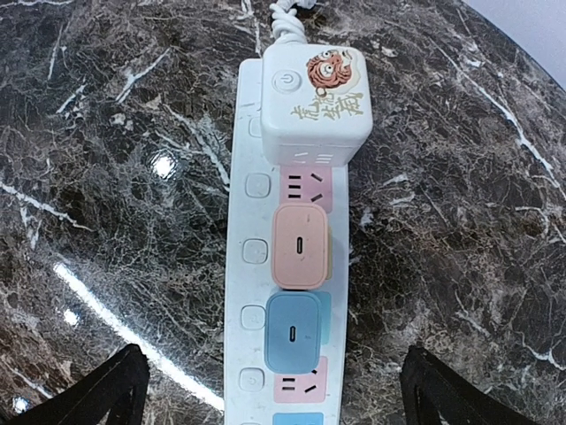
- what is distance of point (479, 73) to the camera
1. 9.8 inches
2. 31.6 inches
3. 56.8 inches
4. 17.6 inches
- 1. 9.8 inches
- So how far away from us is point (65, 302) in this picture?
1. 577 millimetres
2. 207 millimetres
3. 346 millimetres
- 2. 207 millimetres
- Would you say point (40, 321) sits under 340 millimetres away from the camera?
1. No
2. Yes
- 2. Yes
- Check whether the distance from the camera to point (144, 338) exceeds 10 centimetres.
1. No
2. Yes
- 2. Yes
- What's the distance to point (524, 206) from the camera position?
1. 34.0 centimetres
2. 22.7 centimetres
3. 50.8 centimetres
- 2. 22.7 centimetres
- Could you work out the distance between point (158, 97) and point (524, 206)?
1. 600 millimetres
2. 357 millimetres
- 2. 357 millimetres
